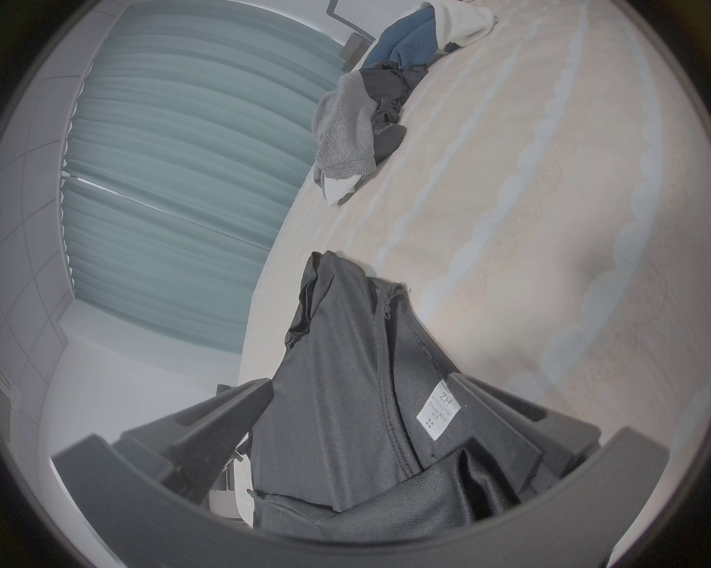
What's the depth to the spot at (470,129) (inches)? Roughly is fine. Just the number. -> 5
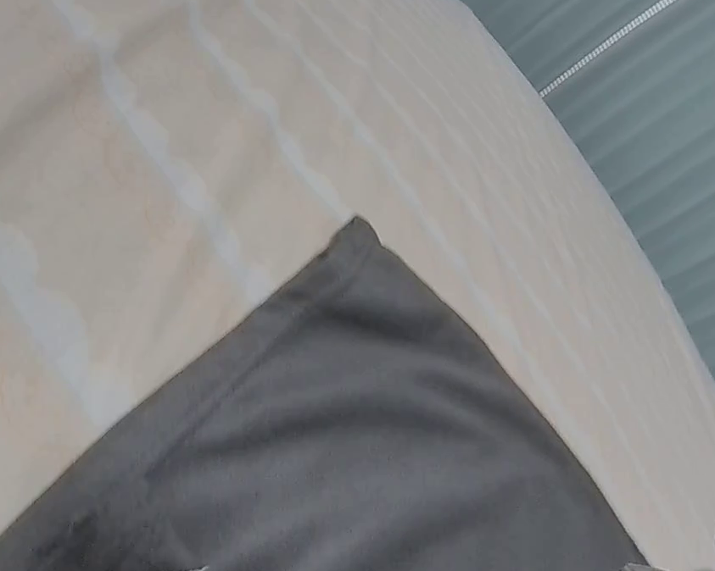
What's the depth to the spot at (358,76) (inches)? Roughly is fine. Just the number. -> 14
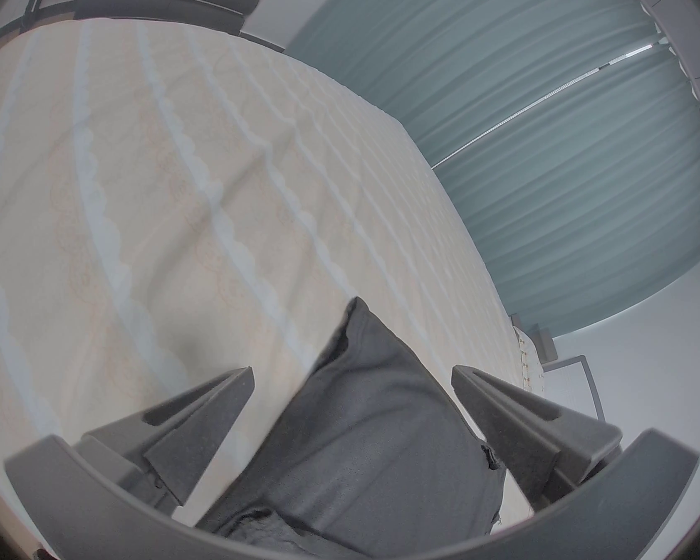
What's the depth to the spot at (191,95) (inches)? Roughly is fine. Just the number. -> 5
